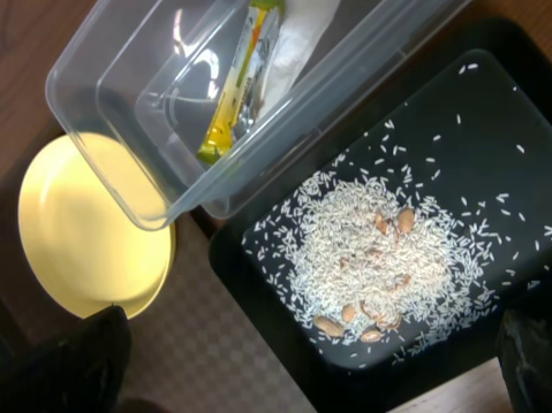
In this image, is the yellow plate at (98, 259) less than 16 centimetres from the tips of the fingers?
No
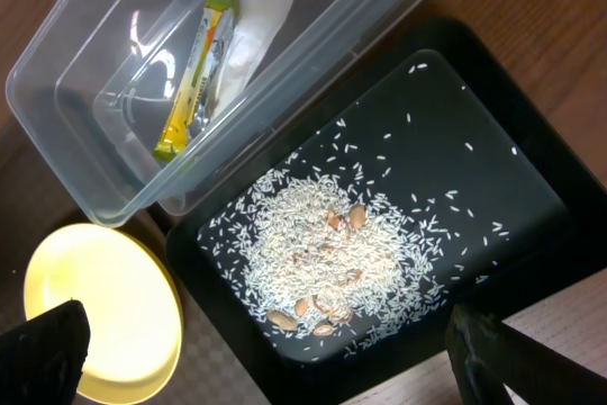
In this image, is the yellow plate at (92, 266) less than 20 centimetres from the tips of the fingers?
No
